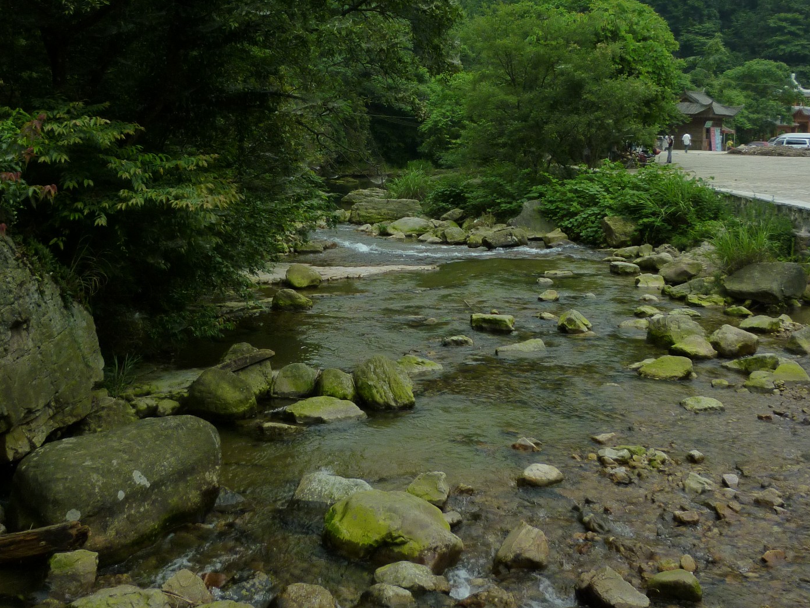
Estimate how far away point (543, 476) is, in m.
5.691
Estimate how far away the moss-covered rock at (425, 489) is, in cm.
536.7
